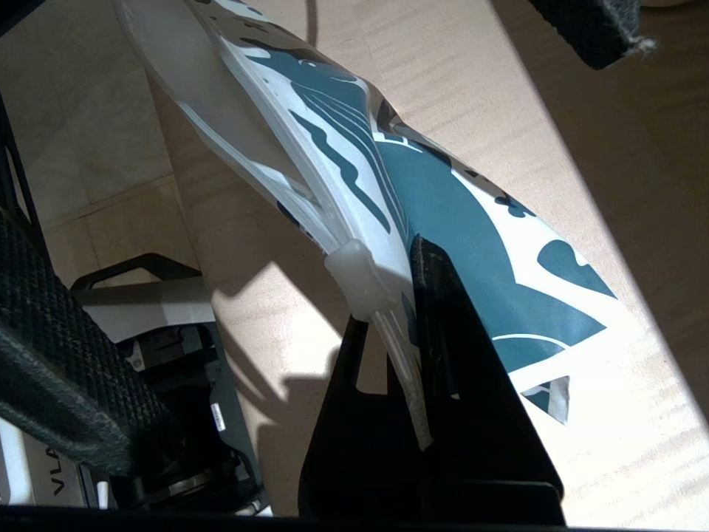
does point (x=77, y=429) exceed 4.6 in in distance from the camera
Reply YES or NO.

NO

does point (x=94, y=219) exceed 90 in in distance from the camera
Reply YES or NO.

NO

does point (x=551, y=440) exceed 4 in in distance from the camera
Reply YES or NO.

YES

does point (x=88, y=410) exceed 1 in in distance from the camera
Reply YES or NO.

YES

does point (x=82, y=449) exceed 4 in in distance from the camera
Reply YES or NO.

NO

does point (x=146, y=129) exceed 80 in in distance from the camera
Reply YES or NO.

NO

